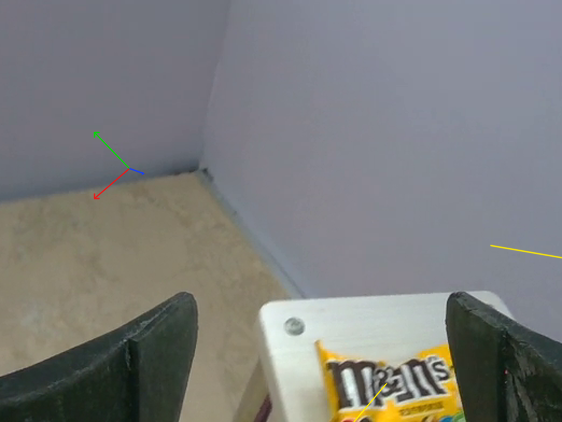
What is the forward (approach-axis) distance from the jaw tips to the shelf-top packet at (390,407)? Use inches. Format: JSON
{"value_in": 0.3}
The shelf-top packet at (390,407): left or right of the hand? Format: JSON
{"value": "right"}
